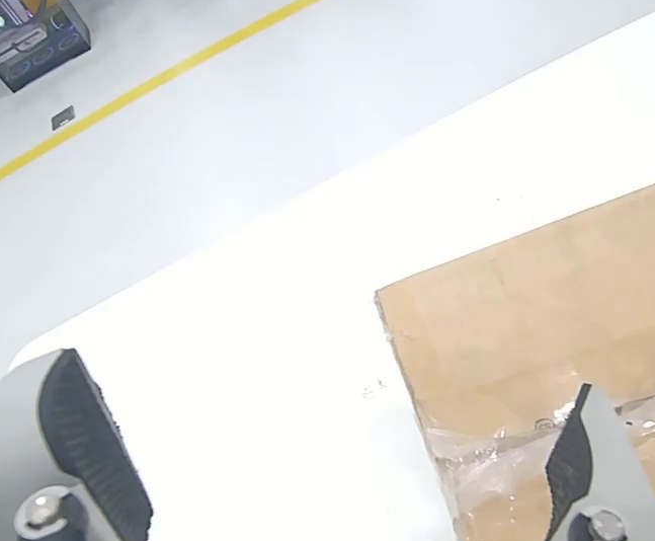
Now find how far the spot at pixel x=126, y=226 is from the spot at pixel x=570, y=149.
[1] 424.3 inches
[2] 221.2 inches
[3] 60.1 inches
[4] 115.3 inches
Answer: [3] 60.1 inches
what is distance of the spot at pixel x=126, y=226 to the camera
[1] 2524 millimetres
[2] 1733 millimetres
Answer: [2] 1733 millimetres
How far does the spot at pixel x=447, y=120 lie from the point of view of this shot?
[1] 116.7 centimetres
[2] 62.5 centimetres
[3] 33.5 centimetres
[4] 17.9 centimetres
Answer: [2] 62.5 centimetres
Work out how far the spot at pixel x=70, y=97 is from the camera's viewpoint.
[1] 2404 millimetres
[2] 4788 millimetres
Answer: [1] 2404 millimetres
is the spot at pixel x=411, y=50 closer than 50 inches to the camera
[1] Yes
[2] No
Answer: [2] No
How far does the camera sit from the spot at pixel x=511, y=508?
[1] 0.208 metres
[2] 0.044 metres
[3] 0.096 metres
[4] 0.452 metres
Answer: [1] 0.208 metres
